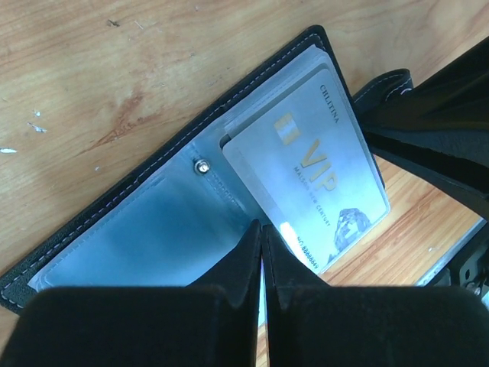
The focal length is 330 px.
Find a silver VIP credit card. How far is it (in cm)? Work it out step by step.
Position in the image: (299, 158)
Edge pixels: (260, 205), (360, 133)
Size in the image = sqrt((360 - 260)**2 + (205 - 133)**2) = 123 px
Actual size ~ 5.6 cm
Depth = focal length * actual size / size in the image = 330 * 5.6 / 123 = 15.0 cm
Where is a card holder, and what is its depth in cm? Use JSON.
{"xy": [163, 225], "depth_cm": 12.9}
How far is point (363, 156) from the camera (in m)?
0.155
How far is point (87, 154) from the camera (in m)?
0.112
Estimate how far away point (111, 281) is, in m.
0.122
